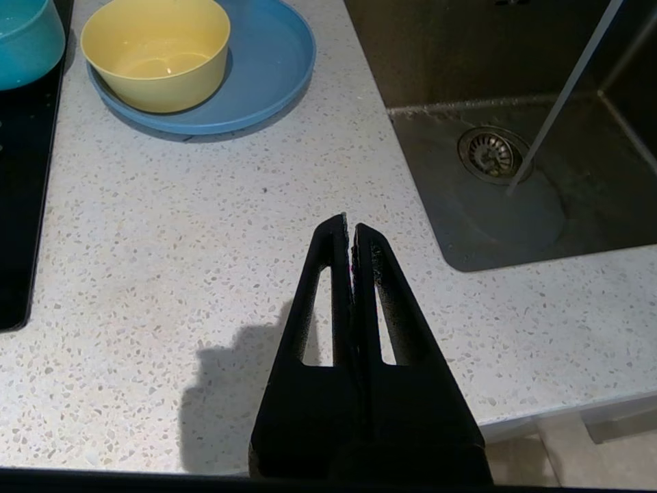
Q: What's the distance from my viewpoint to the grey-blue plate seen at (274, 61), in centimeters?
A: The depth is 40.3cm.
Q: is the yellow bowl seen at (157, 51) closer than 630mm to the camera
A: Yes
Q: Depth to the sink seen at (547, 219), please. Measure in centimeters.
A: It's 61.2cm away.
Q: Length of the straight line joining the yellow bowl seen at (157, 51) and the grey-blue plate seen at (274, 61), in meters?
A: Close to 0.107m.
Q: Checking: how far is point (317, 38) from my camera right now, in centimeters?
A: 43.6cm, roughly.
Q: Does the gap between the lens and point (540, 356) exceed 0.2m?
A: Yes
